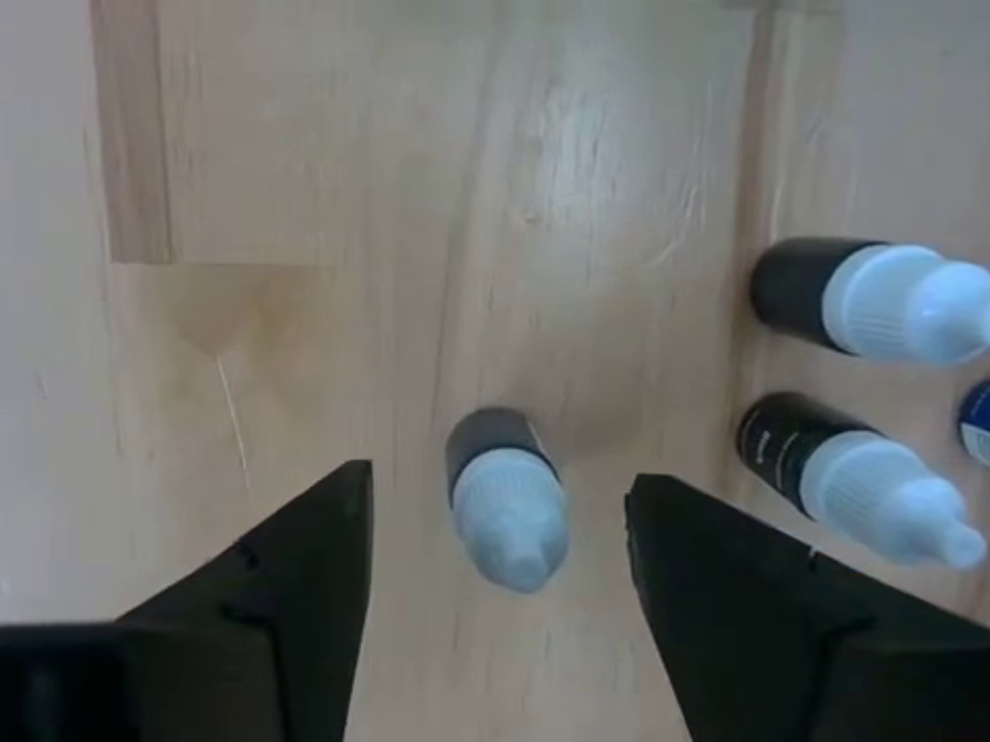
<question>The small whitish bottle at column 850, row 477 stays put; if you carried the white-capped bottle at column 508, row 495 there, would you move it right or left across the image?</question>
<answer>right</answer>
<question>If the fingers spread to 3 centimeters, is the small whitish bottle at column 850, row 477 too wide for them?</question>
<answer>no</answer>
